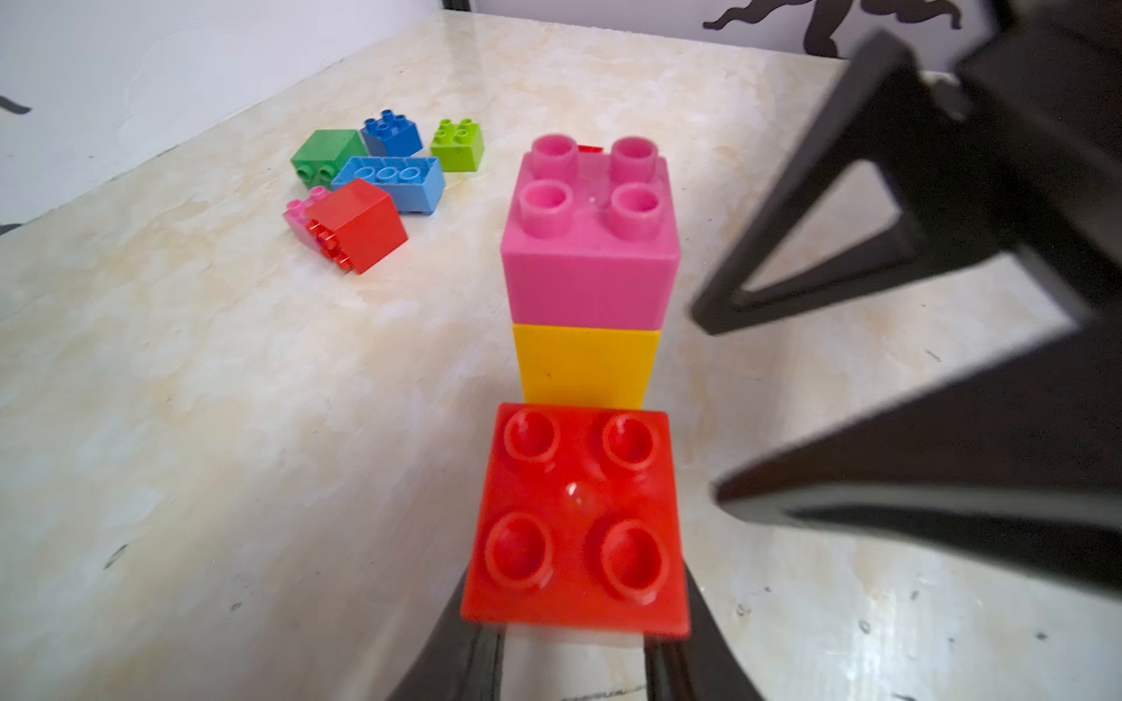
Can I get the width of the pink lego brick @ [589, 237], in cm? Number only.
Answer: 3
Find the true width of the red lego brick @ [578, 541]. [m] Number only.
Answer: 0.03
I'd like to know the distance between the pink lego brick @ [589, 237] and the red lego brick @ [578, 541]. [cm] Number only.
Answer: 5
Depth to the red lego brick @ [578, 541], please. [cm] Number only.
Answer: 6
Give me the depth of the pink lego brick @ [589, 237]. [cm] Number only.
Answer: 7
